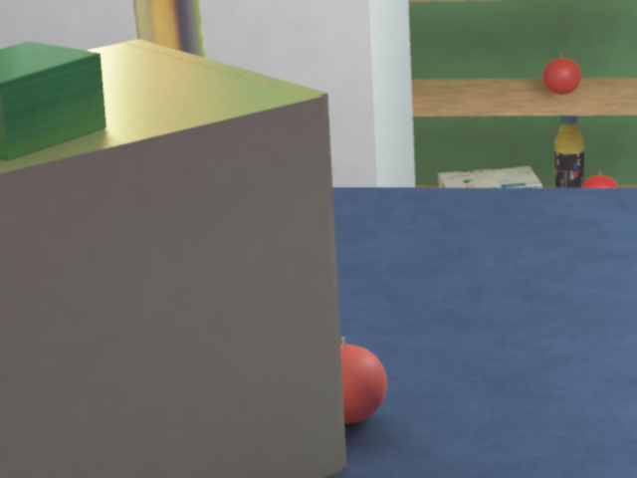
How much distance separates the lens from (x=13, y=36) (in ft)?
10.807

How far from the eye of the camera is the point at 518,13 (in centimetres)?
431.8

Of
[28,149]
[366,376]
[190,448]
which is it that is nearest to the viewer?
[28,149]

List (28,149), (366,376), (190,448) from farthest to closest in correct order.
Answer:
(366,376) > (190,448) > (28,149)

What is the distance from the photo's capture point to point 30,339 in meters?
1.642

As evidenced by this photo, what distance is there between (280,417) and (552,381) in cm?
32.1

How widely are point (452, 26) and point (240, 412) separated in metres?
2.647

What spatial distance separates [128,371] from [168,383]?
3.9 centimetres

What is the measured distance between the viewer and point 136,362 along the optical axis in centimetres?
170.5

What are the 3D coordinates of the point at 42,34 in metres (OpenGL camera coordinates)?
(-0.401, 0.297, -3.286)

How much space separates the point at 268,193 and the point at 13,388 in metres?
0.254

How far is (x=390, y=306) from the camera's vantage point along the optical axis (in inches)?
87.55

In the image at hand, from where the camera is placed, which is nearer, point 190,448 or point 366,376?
point 190,448

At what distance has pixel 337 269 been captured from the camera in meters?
2.337

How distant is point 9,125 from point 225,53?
164.3cm

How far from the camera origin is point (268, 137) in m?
1.733

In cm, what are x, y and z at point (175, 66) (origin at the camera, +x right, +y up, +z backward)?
(-11.8, 14.3, -187.3)

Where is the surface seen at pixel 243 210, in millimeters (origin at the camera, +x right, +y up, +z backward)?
(-58, 22, -1734)

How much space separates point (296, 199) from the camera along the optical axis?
1763 mm

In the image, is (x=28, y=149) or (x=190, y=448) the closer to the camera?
(x=28, y=149)

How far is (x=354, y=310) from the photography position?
2.218m

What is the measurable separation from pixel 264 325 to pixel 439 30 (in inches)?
103.90
